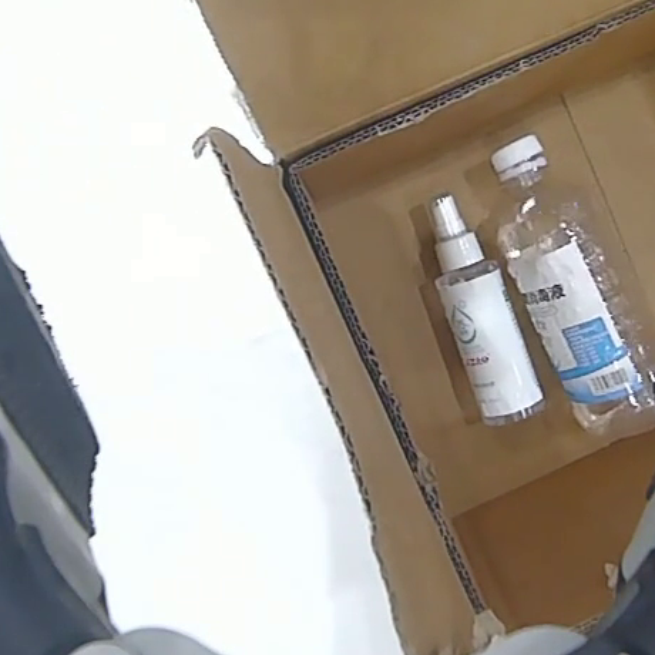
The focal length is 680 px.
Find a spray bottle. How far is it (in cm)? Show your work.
Position in the image: (483, 338)
Opposite edges: (439, 197), (516, 417)
Size in pixels = √((516 − 439)² + (417 − 197)²) = 233 px
Physical size ≈ 14.0 cm
Depth = focal length × physical size / size in pixels = 680 × 14.0 / 233 = 40.9 cm
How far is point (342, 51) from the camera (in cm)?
25.2
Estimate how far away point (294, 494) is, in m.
0.435
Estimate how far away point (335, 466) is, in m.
0.438
